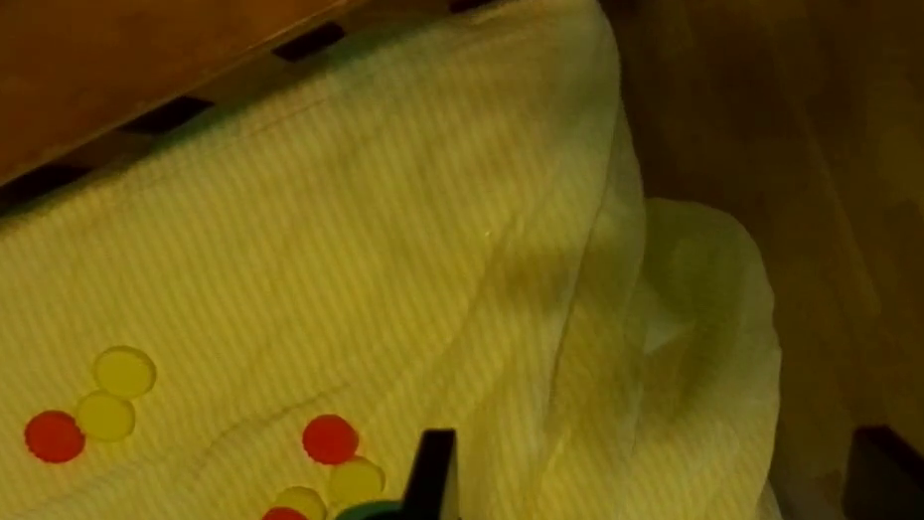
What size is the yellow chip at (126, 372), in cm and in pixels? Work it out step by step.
Actual span ≈ 3.3 cm
Edge pixels: (95, 364), (154, 379)
Apparent span = sqrt((154 - 95)^2 + (379 - 364)^2) = 61 px
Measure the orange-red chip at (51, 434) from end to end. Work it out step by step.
Actual span ≈ 3.2 cm
Edge pixels: (39, 413), (67, 460)
Apparent span = sqrt((67 - 39)^2 + (460 - 413)^2) = 55 px
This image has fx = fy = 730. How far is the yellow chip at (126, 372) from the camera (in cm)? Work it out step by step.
Depth = focal length * actual span / apparent span = 730 * 3.3 / 61 = 39.5 cm
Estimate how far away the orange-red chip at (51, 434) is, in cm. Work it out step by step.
Depth = focal length * actual span / apparent span = 730 * 3.2 / 55 = 42.5 cm
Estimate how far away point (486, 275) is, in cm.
40.4
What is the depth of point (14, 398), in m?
0.424
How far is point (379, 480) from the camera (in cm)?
44.9
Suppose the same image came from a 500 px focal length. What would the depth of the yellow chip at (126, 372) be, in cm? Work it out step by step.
Depth = focal length * actual span / apparent span = 500 * 3.3 / 61 = 27.0 cm
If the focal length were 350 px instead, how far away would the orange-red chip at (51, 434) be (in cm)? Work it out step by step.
Depth = focal length * actual span / apparent span = 350 * 3.2 / 55 = 20.4 cm
